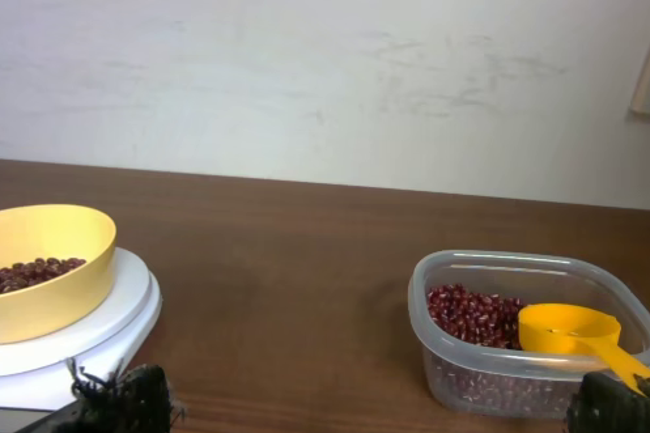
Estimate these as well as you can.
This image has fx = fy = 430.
(1) Suppose the planner flips the frame vertically. Which side, right or left, holds the pale-yellow bowl at column 60, row 230?
Solution: Left.
(2) If this photo were printed on thin paper and viewed from the printed side, on which side would the white scale at column 17, row 380 be: left or right?
Solution: Left.
(3) Scanning this image right to left, as in Arabic, would you reach the white scale at column 17, row 380 before or after the centre?
Solution: After.
